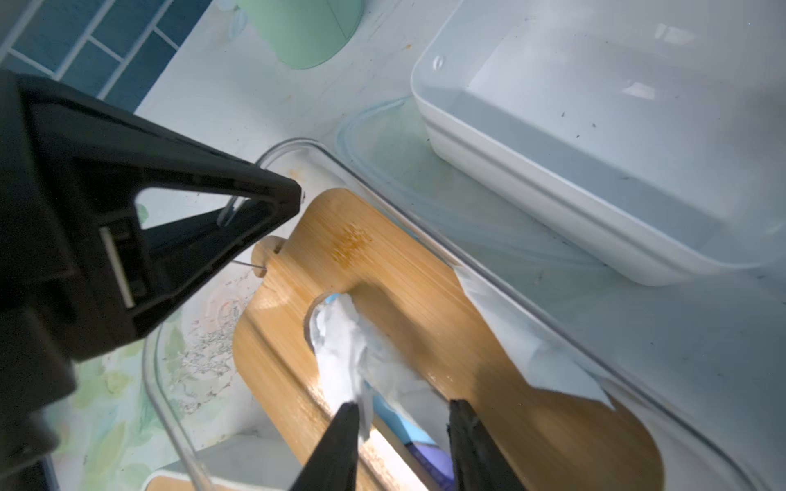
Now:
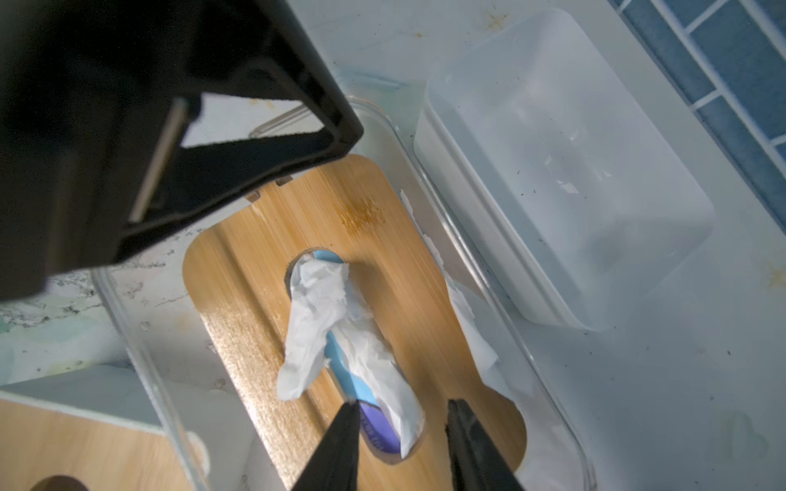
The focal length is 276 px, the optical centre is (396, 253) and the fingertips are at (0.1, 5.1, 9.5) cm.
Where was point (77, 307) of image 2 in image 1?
[215, 391]
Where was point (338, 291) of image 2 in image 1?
[346, 322]
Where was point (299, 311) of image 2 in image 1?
[326, 362]
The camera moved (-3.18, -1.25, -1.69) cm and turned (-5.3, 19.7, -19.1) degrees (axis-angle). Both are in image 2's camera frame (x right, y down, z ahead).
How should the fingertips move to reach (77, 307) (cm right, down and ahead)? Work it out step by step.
Same point in image 1: (215, 391)
Lens distortion: small
With the camera's turn undone = (215, 391) rotated by (5.3, -19.7, 19.1) degrees = (-8, 301)
Shift in x = -8 − 77 = -85 px
Pixels from centre = -8 − 396 = -404 px
Depth = (focal length × move right − pixels from centre × move ahead) / shift = (276 × (-3.18) − (-404) × (-1.69)) / (-85) = (-877.68 − 682.76) / (-85) = -1560.44 / (-85) = 18.4 cm
Right of the camera ≈ -21.3 cm
Down from the camera ≈ 3.3 cm
Offset = (right, down, depth) − fingertips = (-21.3, 3.3, 18.4) − (0.1, 5.1, 9.5) = (-21.4, -1.8, 8.9) cm
Between the fingers? no
